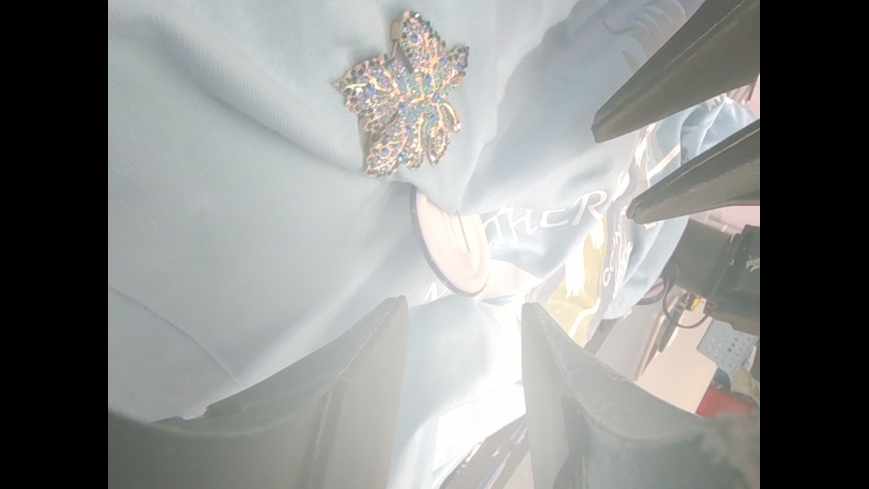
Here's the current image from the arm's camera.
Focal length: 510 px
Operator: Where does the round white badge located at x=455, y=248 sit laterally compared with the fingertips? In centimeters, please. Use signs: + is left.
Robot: 0.3
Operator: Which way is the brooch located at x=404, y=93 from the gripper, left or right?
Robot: left
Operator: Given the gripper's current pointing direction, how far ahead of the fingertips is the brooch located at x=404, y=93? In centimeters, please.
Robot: 3.1
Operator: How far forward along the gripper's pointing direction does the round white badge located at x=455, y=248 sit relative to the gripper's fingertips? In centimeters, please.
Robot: 1.8
